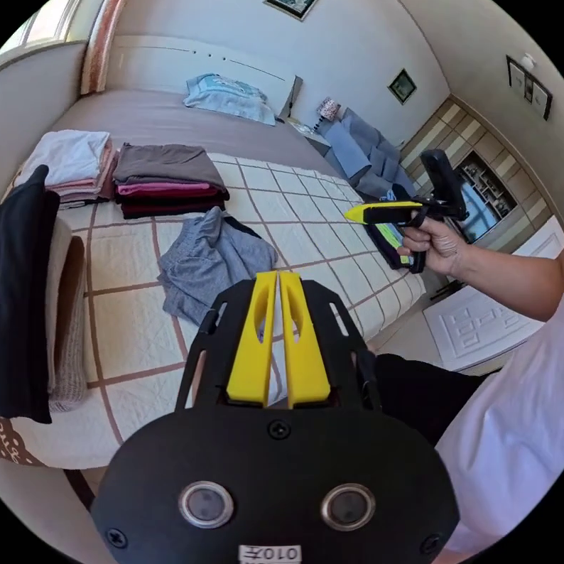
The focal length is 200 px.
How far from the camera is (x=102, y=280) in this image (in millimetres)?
285

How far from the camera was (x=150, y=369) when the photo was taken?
0.27 meters

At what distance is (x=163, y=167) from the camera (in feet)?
1.17

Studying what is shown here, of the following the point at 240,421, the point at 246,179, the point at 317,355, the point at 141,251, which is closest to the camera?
the point at 240,421

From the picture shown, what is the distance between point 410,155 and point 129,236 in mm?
4309

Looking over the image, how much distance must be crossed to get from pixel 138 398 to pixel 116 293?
0.632 feet

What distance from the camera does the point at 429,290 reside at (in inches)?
89.89

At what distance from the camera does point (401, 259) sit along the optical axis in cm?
80.1

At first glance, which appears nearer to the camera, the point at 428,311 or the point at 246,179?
the point at 246,179

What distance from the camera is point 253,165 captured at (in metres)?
0.74

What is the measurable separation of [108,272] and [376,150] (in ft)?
10.20

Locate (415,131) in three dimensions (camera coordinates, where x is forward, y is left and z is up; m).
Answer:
(2.462, -2.429, 2.631)

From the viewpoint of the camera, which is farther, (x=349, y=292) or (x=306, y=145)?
(x=306, y=145)

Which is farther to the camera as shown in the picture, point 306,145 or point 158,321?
point 306,145

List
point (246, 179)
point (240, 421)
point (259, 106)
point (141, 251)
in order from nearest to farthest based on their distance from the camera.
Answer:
point (240, 421) → point (141, 251) → point (246, 179) → point (259, 106)

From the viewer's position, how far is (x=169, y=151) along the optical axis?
0.43 m

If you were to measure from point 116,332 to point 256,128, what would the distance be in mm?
1359

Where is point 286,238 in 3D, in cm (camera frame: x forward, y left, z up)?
(59.4, -1.5, 13.2)

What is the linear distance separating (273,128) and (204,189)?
119.7cm

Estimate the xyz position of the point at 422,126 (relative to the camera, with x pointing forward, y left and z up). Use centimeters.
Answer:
(237.7, -258.3, 274.0)

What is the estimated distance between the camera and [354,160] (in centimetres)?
173.2

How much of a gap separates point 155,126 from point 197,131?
0.676 ft

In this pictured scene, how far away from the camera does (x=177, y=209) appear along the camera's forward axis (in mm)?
427
